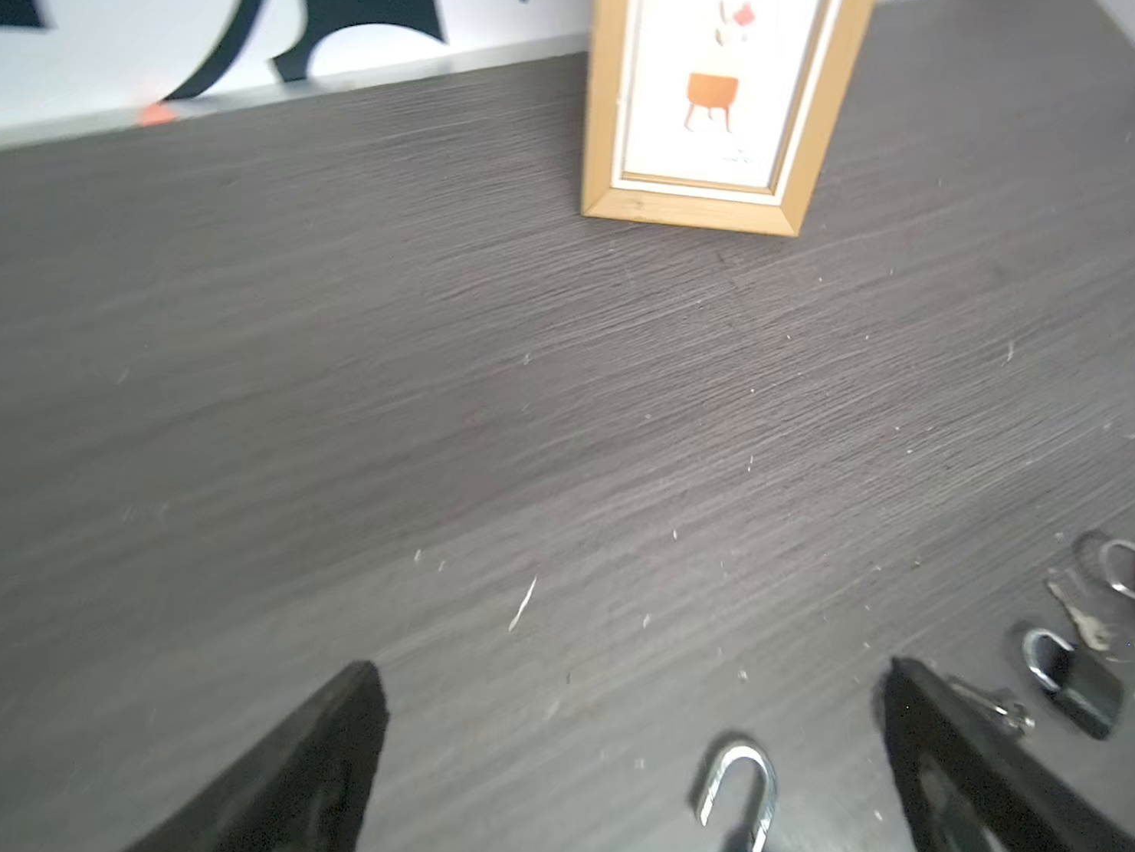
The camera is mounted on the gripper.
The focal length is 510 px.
From the camera's viewpoint, would 'go left of the larger blue padlock at (x=749, y=754)' be a good hint for finding the silver key at (x=1097, y=636)?
A. no
B. yes
A
From the camera's view, which of left or right makes the statement 'the larger blue padlock at (x=749, y=754) lies to the ___ of the silver key at (x=1097, y=636)' true?
A. right
B. left
B
Is the horizontal gap from the black padlock at (x=1087, y=690) to the right edge bigger than half the image width?
A. yes
B. no
B
